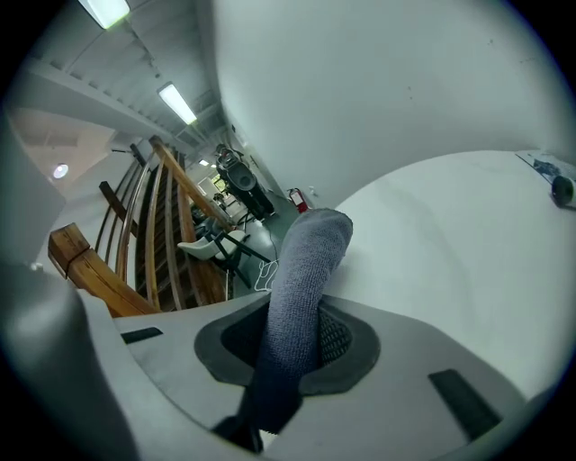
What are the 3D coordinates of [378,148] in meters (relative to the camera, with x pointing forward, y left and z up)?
(0.425, -0.340, 0.304)

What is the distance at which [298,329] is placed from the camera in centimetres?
7.3

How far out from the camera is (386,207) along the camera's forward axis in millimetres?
182

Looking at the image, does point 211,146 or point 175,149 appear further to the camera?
point 211,146

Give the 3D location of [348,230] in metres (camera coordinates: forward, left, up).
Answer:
(0.118, -0.054, -0.003)

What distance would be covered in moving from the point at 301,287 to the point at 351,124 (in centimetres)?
63.6

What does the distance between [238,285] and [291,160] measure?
150.3cm

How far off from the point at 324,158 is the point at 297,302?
2.846ft

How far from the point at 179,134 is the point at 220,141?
1132 mm

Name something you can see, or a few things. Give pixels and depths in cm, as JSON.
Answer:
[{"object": "grey cloth", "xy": [310, 262], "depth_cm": 9.2}]

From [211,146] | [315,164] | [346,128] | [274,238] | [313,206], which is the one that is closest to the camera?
[346,128]

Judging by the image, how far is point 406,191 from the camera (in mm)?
178

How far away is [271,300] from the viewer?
0.088 meters

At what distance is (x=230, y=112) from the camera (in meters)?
1.627

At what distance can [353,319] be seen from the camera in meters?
0.061

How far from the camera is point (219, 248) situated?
3.632 ft

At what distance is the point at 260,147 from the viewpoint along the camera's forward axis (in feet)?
5.216

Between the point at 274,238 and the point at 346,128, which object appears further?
the point at 274,238
